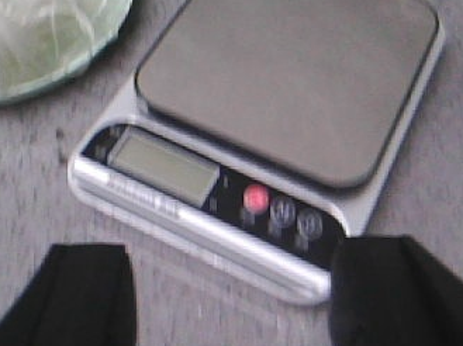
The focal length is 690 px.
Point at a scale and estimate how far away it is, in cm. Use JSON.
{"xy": [246, 142], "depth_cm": 34.6}
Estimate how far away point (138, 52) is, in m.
0.419
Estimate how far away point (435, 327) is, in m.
0.089
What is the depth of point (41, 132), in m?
0.386
